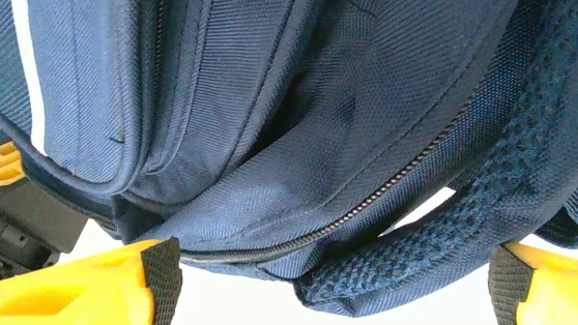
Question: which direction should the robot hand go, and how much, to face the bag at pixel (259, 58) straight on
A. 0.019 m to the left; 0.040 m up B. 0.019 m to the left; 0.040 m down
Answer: A

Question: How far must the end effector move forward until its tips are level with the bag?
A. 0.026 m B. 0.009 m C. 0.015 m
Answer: A

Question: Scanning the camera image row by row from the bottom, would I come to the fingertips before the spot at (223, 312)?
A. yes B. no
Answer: B

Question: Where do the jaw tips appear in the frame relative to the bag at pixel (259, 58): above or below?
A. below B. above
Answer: A

